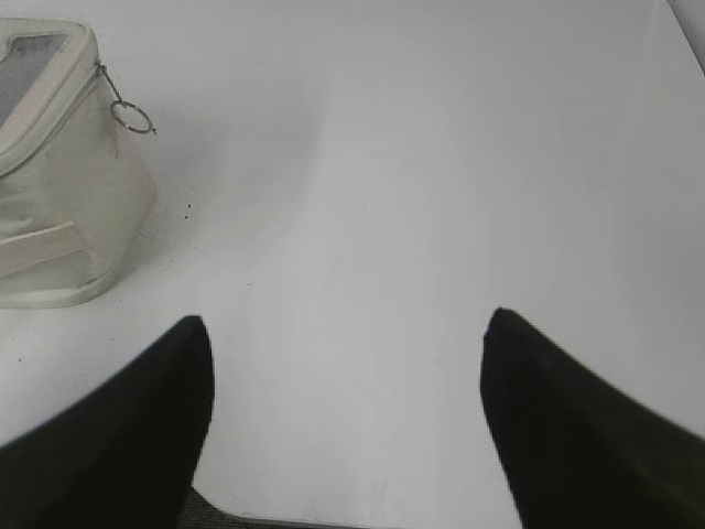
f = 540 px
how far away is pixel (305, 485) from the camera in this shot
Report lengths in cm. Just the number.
32
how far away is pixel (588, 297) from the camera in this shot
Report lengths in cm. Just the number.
39
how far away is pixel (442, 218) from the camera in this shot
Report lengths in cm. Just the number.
43
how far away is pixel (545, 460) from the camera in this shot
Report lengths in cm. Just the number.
9
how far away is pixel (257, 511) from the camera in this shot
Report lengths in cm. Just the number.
31
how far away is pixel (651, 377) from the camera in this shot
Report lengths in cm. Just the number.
35
